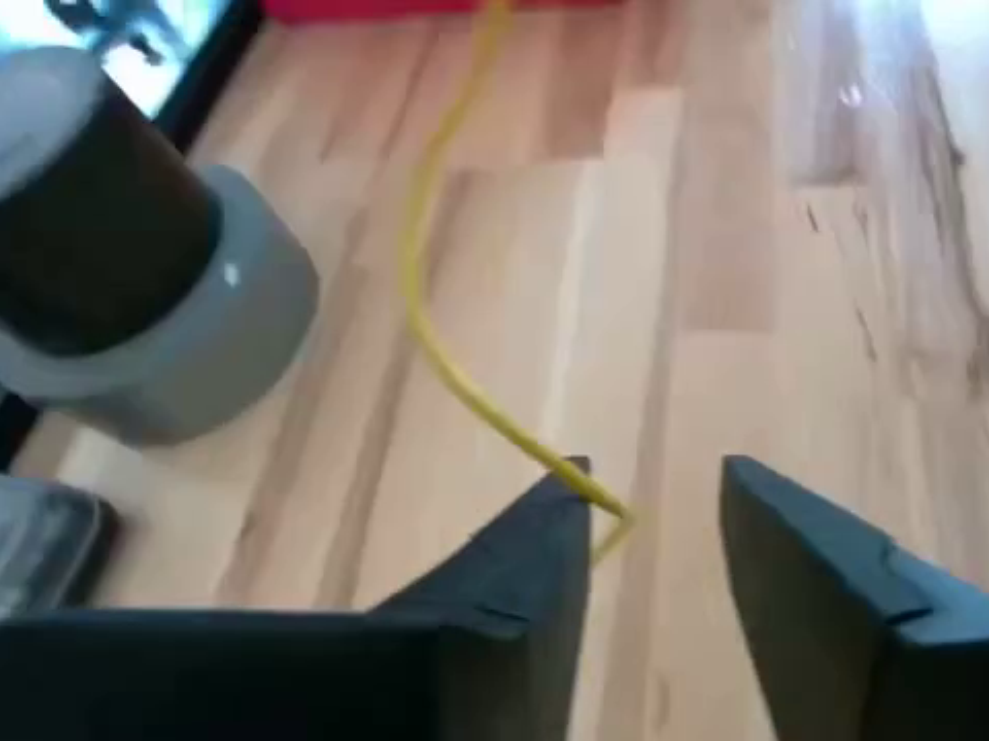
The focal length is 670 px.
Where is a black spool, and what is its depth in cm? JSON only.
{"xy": [64, 208], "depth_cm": 23.6}
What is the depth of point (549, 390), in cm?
28.9
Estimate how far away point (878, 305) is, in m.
0.28
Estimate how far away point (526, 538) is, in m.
0.07
